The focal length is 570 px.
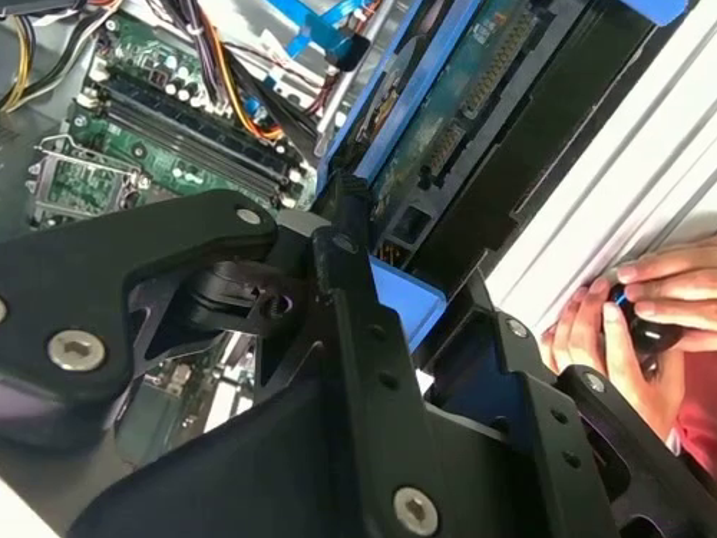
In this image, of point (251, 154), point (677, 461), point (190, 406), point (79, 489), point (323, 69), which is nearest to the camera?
point (79, 489)

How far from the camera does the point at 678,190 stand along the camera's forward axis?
1.442 ft

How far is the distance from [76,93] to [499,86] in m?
0.370

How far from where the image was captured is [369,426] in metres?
0.071

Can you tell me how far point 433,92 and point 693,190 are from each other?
0.388m

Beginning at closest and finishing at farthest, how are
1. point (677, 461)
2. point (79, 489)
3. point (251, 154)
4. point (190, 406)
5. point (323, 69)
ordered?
1. point (79, 489)
2. point (677, 461)
3. point (323, 69)
4. point (251, 154)
5. point (190, 406)

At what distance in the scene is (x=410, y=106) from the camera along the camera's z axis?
0.468ft

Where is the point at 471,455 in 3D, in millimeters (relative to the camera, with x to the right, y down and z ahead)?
(17, 28, 85)

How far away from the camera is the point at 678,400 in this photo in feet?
1.620

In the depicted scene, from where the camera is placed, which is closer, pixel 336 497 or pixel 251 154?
pixel 336 497

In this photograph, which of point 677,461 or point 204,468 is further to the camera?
point 677,461

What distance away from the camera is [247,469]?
67mm

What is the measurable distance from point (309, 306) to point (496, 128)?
53 mm

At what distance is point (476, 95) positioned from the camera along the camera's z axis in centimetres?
11.6

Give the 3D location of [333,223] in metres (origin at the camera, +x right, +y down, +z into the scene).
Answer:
(-0.006, -0.010, 0.130)

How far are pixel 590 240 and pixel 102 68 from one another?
1.258 ft

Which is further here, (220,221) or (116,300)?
(220,221)

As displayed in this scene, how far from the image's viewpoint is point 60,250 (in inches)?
3.08

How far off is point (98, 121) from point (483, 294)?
0.352 meters

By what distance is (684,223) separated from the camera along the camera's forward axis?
1.484ft

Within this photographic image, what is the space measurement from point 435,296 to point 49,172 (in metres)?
0.361

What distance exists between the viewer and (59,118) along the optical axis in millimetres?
405

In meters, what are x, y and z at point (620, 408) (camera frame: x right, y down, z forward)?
(0.052, 0.027, 0.112)
